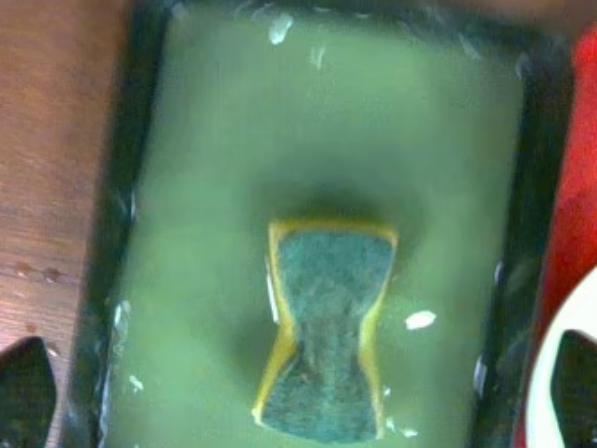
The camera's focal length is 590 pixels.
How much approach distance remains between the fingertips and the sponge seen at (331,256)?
13.7cm.
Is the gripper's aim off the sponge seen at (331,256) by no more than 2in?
No.
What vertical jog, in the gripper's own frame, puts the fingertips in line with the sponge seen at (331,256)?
Down: 7.6cm.
